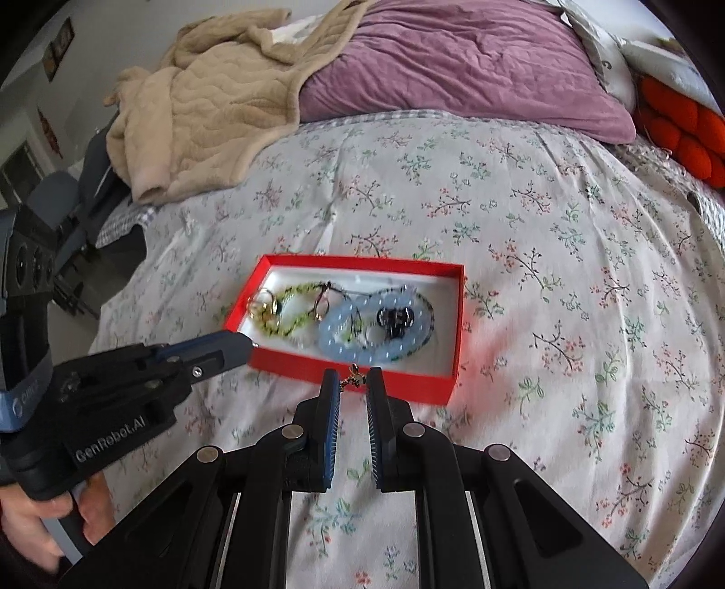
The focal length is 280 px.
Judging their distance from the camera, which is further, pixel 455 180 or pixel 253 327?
pixel 455 180

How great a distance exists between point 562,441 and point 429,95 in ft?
2.001

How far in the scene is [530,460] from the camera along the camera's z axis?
0.145 m

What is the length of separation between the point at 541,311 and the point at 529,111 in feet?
1.537

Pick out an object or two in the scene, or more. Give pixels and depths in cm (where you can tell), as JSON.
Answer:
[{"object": "green beaded bracelet", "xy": [293, 324]}, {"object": "purple pillow", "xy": [475, 63]}, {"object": "light blue beaded bracelet", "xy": [344, 350]}, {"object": "small gold earring", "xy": [355, 377]}, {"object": "beige quilted blanket", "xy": [209, 118], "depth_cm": 51.5}, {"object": "orange knotted cushion", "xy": [683, 130]}]

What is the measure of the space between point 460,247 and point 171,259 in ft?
1.583

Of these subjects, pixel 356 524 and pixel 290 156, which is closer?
pixel 356 524

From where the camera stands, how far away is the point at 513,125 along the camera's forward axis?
1.184ft

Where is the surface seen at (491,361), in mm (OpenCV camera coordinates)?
(109, 44, 200)

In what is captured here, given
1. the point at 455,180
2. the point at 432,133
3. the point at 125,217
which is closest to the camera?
the point at 455,180

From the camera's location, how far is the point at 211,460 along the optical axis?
0.061 metres

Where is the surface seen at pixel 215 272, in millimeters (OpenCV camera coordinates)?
(-186, -46, 339)

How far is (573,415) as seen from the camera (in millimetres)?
151

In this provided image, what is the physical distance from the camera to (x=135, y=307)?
377 mm

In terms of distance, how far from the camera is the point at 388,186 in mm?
339

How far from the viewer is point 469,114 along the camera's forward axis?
43.0cm

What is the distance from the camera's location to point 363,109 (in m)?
0.499

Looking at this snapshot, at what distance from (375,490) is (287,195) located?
39.2cm
